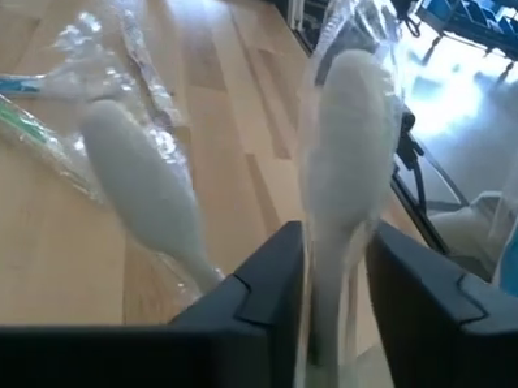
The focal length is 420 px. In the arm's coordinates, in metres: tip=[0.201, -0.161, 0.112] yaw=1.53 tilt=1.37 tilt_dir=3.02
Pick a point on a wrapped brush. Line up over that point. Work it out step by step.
Wrapped brush: at (345, 154)
Where the gripper would land: (338, 231)
Error right in the image ≈ -0.009 m
Error up in the image ≈ -0.002 m
Image right, in the arm's axes = (cos(yaw), sin(yaw)) = (cos(1.53), sin(1.53)) = (0.041, 0.999)
Image up, in the arm's axes = (-sin(yaw), cos(yaw)) = (-0.999, 0.041)
Move = error right × image right + error up × image up = -0.009 × (0.041, 0.999) + (-0.002) × (-0.999, 0.041) = (0.002, -0.009) m
New position = tip + move = (0.201, -0.161) + (0.002, -0.009) = (0.203, -0.170) m
Distance to move = √(0.002² + (-0.009)²) = 0.009 m
Lined up before moving (within 0.02 m)? 0.009 < 0.02, so yes
